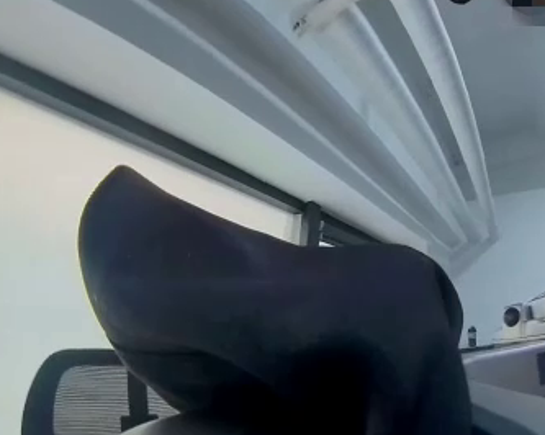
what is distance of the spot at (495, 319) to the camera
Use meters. 1.533 meters.
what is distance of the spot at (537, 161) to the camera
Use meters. 1.652 meters.
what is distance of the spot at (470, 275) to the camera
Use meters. 1.910 meters.
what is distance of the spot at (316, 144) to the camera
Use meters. 0.946 meters.
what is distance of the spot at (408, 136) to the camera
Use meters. 0.933 meters.
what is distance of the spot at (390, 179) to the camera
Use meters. 1.314 meters.
